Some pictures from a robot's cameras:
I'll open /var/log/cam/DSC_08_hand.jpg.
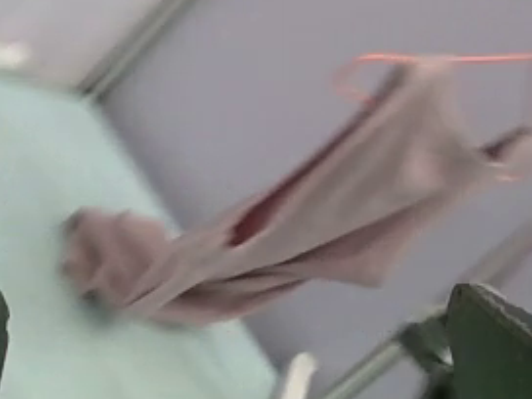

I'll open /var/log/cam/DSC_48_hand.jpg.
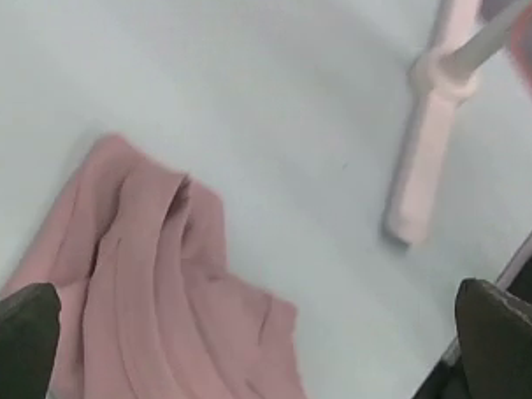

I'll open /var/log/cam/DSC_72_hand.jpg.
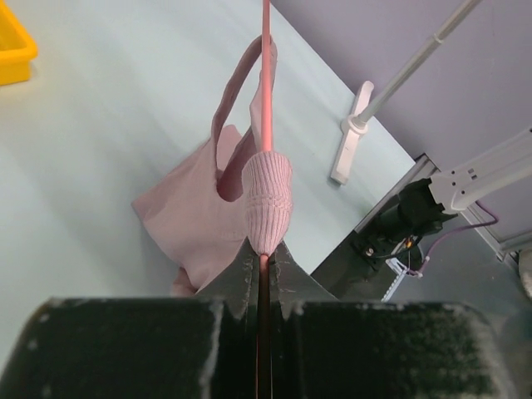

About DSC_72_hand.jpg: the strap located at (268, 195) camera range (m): 0.124
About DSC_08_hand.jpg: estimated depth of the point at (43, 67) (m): 1.020
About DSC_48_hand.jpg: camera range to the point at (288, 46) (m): 0.597
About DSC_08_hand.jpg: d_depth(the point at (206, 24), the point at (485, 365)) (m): 0.921
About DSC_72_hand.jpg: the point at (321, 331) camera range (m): 0.032
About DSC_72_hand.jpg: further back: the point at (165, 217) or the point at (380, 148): point at (380, 148)
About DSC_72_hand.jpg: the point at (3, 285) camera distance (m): 0.355
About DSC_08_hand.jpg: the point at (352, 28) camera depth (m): 0.960
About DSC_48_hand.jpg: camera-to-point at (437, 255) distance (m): 0.580
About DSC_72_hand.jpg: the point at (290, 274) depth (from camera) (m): 0.095
